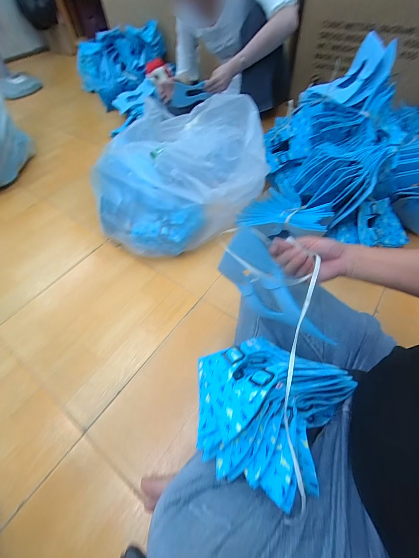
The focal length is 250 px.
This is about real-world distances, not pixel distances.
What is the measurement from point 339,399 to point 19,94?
247.2 centimetres

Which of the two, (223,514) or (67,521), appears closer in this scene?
(223,514)

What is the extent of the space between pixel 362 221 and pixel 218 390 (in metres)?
0.57

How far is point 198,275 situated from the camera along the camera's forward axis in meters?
0.76

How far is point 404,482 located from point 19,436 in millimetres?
689

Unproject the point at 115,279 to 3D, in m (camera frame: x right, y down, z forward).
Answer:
(-0.287, 0.001, 0.762)

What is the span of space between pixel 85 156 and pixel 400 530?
1.51m

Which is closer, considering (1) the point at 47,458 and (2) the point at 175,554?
(2) the point at 175,554

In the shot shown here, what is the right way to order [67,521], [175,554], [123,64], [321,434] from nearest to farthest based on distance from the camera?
1. [175,554]
2. [321,434]
3. [67,521]
4. [123,64]

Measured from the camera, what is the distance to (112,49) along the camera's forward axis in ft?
5.01

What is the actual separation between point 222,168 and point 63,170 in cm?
88.6

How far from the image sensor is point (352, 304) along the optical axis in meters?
0.68

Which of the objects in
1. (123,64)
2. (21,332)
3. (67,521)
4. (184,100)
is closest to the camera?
(67,521)

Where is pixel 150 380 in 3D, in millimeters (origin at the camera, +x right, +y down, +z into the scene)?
(-137, 237, 583)

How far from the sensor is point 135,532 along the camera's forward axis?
438 millimetres

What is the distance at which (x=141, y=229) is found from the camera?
74.9 cm

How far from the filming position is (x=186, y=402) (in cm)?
55.2

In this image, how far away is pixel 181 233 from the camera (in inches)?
29.52

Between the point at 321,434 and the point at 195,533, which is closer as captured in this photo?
the point at 195,533

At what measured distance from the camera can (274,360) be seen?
0.42 metres

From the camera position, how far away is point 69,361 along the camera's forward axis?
62.2cm

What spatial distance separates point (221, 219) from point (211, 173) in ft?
0.48

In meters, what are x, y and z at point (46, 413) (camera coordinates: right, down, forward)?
(-0.359, 0.297, 0.551)
